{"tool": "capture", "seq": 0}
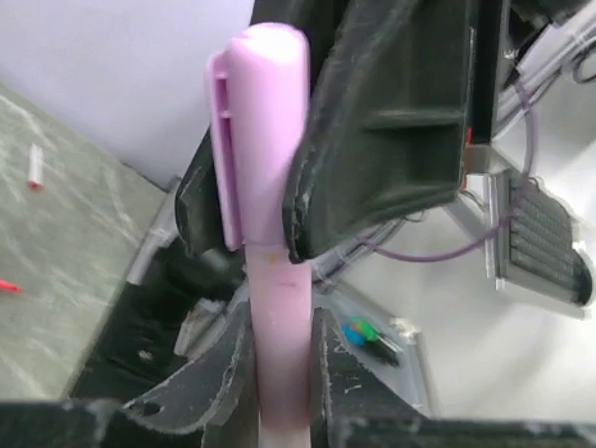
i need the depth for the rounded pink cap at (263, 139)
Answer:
9.2 centimetres.
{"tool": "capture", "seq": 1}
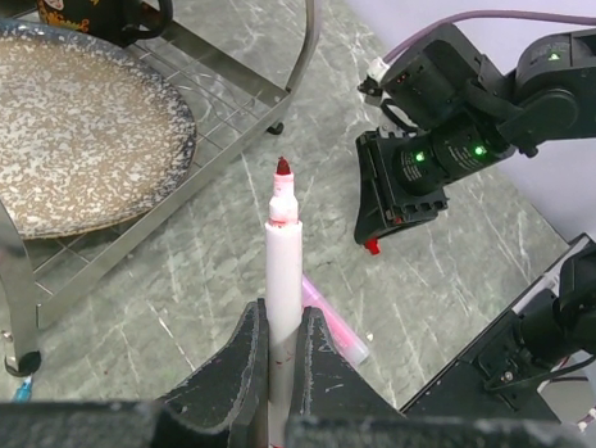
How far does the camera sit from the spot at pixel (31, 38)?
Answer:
50.9 centimetres.
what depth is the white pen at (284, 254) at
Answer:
11.9 centimetres.
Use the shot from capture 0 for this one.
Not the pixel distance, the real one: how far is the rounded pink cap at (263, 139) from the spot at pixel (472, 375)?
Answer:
119.2 centimetres.
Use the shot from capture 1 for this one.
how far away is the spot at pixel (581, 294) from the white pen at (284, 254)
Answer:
46.4 centimetres.
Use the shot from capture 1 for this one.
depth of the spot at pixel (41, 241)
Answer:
40.7 centimetres.
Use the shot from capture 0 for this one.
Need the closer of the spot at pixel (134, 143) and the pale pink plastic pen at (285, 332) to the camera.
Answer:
The pale pink plastic pen at (285, 332).
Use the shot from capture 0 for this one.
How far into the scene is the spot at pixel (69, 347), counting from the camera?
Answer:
48.3 centimetres.
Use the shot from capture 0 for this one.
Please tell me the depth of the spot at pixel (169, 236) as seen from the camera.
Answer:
69.8 centimetres.
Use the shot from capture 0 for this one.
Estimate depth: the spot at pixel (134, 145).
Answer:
79.6 centimetres.
